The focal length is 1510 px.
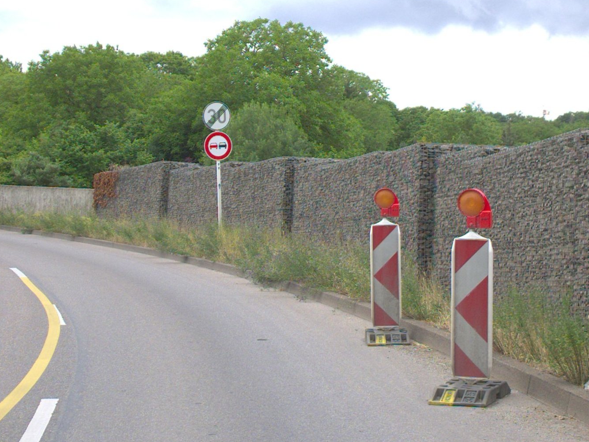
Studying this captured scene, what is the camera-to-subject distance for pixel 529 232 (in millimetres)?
15477

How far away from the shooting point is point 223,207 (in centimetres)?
3464

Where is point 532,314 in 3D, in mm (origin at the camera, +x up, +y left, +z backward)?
(-750, -1919, -12229)

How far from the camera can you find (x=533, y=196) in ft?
50.8

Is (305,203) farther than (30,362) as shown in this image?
Yes

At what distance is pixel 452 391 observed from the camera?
435 inches

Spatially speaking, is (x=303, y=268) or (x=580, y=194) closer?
(x=580, y=194)

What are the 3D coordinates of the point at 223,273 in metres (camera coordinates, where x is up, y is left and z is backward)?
(-0.94, 1.27, -27.09)

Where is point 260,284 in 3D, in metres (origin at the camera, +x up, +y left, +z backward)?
(-1.02, 0.55, -24.57)

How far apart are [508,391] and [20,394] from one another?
3.68 m

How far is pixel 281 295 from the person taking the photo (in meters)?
21.9

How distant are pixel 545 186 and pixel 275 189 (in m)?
16.1

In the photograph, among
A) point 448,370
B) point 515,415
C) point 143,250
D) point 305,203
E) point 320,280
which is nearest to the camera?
point 515,415

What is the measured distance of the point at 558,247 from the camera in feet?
47.2

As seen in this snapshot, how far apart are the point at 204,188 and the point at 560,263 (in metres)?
22.6

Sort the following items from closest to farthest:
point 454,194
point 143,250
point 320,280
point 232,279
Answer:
1. point 454,194
2. point 320,280
3. point 232,279
4. point 143,250

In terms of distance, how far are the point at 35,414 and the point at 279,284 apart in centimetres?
1307

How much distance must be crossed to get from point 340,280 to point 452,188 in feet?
8.21

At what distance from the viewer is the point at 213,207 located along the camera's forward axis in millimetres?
35536

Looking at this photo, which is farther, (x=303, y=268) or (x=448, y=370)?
(x=303, y=268)

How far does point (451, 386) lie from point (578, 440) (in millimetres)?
2631

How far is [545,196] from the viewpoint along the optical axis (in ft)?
49.5

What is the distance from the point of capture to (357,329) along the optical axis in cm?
1684
